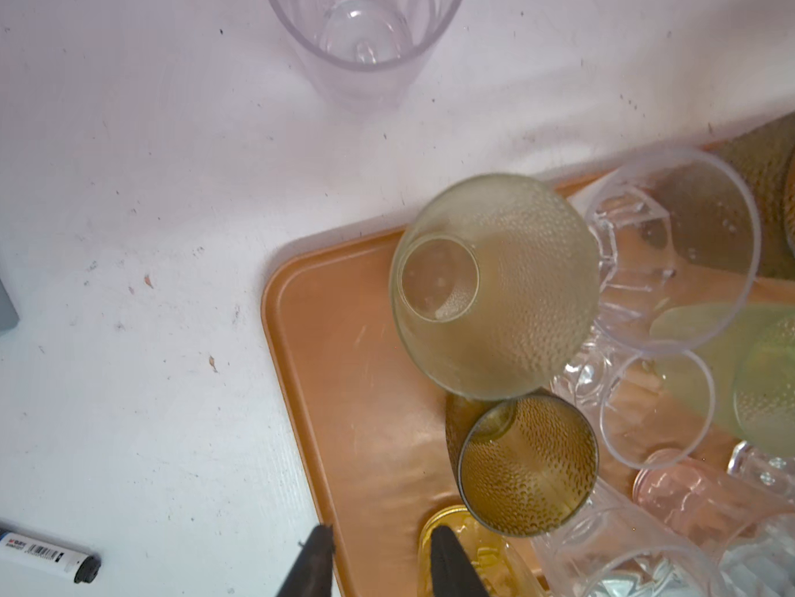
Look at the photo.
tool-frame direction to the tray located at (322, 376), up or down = down
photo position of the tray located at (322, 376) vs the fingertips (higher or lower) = higher
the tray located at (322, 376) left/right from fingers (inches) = 1.5 left
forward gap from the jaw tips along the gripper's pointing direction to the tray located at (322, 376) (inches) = 6.4
